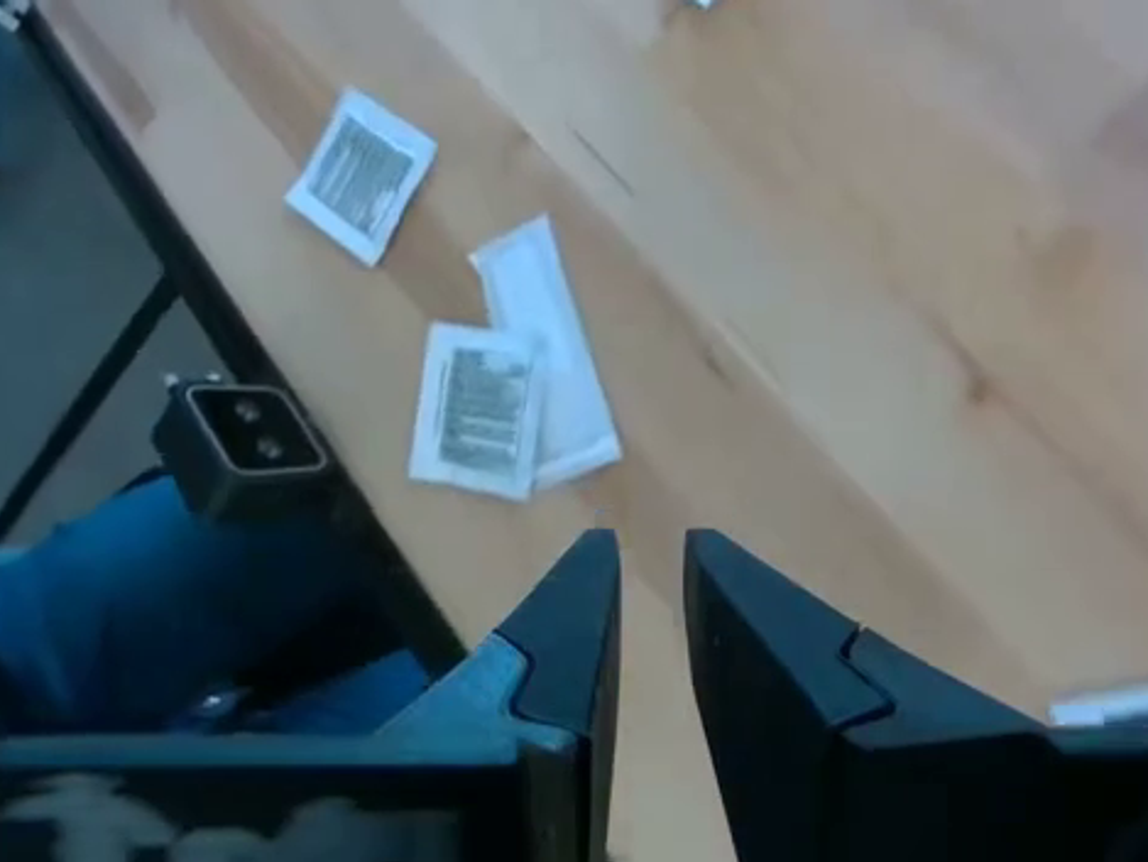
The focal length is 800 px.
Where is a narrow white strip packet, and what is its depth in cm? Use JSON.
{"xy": [532, 307], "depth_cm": 27.7}
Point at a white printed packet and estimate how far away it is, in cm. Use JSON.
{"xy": [358, 184], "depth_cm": 31.2}
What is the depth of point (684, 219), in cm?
25.5
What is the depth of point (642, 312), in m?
0.260
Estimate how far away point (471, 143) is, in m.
0.292
